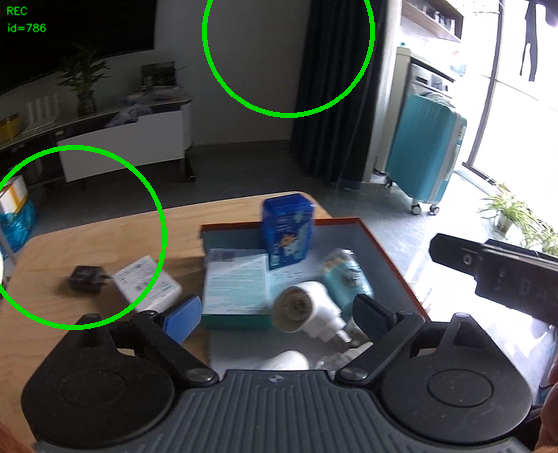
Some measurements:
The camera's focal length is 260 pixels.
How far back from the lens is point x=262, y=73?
130.9 cm
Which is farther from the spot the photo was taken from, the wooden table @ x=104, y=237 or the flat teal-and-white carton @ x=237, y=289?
the wooden table
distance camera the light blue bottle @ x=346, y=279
27.2 cm
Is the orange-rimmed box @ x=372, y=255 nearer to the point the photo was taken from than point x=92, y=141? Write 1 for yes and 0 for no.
1
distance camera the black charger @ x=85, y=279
25.4 cm
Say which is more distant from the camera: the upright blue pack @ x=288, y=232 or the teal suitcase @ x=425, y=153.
the teal suitcase
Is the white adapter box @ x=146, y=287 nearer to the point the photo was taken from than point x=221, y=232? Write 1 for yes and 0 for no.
1
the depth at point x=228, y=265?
28.6 cm
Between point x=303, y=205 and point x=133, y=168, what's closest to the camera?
point x=303, y=205
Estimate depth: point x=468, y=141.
190.2 cm
